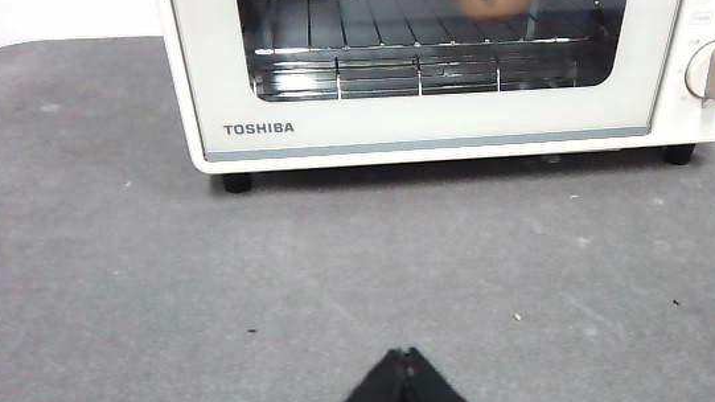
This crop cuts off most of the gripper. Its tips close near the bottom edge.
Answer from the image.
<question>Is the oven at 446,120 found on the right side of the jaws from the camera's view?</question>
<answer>Yes.</answer>
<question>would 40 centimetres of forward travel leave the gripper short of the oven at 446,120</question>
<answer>No.</answer>
